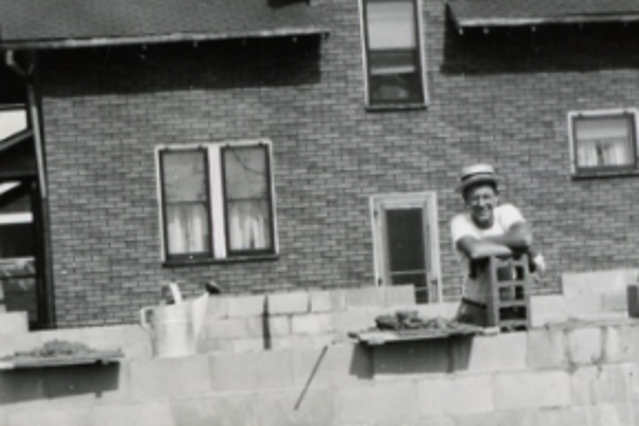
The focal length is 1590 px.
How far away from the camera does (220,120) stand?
70.7ft

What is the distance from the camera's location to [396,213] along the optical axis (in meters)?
22.0

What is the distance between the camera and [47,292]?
21944 mm

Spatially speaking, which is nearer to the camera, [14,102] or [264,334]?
[264,334]

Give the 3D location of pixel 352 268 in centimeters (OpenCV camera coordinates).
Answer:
(45, 76, 2179)

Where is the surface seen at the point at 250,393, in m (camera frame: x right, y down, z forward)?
(-0.41, 1.08, 9.54)

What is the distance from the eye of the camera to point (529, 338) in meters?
10.1

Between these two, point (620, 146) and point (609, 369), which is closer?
point (609, 369)

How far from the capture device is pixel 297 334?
52.9 ft

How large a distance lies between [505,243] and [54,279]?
456 inches

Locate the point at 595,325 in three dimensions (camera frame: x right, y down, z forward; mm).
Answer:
(1769, 721, 10242)

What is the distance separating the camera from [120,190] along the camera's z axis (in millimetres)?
21135

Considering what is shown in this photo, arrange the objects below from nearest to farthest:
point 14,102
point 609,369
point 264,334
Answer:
point 609,369
point 264,334
point 14,102

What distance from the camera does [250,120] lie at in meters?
21.6

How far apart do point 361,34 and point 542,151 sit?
9.97 feet

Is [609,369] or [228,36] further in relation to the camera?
[228,36]

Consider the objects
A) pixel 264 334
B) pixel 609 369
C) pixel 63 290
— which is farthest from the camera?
pixel 63 290

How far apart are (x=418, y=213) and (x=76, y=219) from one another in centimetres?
472

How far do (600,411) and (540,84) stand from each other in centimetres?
1281

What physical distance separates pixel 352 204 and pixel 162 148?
272 centimetres

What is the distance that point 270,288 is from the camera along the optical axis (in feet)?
70.2

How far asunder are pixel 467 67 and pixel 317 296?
23.0ft

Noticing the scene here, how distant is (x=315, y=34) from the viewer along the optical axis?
2154 cm
